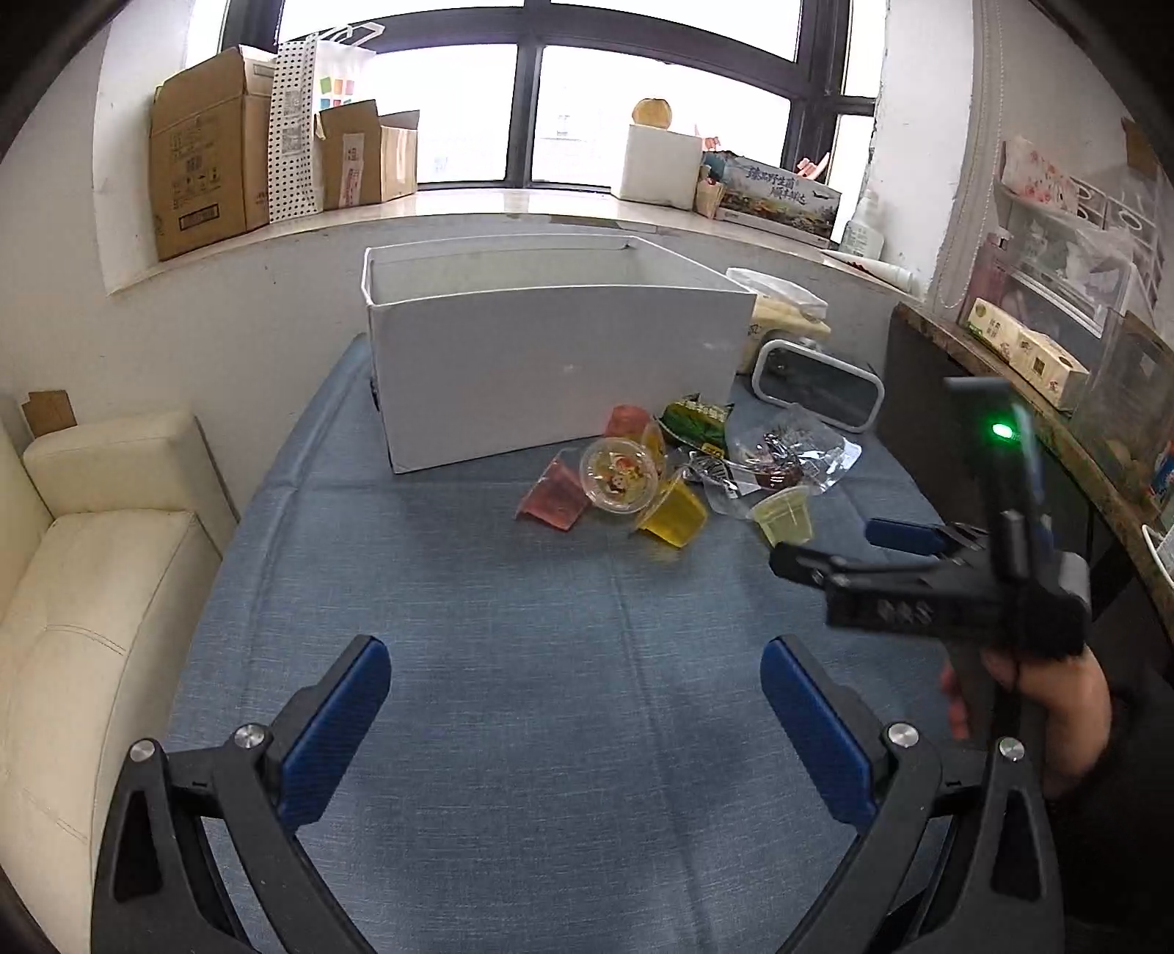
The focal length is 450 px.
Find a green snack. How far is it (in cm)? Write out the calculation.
Pixel: (695, 422)
Edge pixels: (664, 411), (724, 430)
Size in pixels = √((724 - 664)² + (430 - 411)²) = 63 px
Actual size ≈ 4.9 cm
Distance = focal length · actual size / size in pixels = 450 · 4.9 / 63 = 35.0 cm
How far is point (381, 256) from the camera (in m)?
0.35
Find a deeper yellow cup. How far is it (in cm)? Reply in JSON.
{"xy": [674, 514], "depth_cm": 26.0}
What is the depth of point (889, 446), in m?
0.82
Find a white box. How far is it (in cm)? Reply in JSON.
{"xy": [503, 343], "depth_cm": 25.9}
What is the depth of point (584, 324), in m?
0.27
